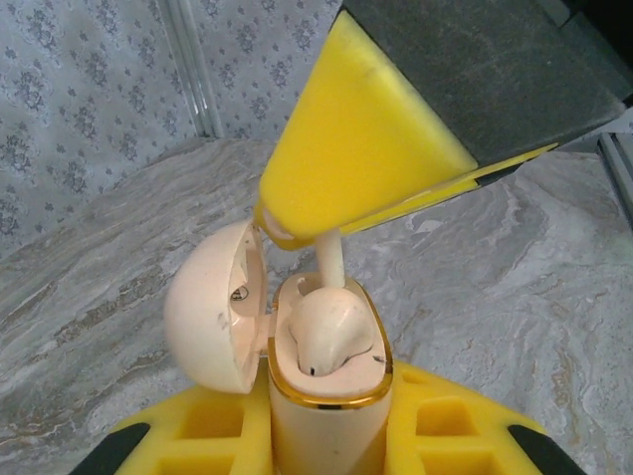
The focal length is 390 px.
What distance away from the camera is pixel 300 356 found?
64mm

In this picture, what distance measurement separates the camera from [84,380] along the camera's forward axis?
1.048ft

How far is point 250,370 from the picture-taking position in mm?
67

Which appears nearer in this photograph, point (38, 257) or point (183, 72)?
point (38, 257)

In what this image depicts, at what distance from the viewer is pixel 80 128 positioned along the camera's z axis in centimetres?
59.2

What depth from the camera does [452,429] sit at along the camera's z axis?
70 mm

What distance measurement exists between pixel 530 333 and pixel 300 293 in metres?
0.30

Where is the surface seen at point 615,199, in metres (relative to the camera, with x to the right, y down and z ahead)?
(0.358, -0.045, 0.464)

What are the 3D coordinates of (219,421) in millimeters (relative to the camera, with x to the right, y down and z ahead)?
(-17, 33, 69)

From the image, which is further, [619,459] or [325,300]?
[619,459]

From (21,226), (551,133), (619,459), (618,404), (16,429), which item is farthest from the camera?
(21,226)

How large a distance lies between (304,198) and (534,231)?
436 mm

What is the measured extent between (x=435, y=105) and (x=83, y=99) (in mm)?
679

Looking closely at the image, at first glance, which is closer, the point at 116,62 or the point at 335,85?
the point at 335,85

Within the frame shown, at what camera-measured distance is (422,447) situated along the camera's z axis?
57 millimetres

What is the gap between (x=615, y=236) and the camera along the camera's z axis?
16.04 inches

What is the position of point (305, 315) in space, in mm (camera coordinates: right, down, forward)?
(-2, 13, 68)

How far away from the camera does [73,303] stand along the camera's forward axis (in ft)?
1.32

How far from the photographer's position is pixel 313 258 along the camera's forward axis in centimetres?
42.5

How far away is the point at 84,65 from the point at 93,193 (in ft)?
0.64

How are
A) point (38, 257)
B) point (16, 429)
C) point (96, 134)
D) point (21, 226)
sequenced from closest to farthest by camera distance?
point (16, 429) → point (38, 257) → point (21, 226) → point (96, 134)

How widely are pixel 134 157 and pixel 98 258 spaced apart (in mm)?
292

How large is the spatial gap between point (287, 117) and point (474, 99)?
74.9 cm
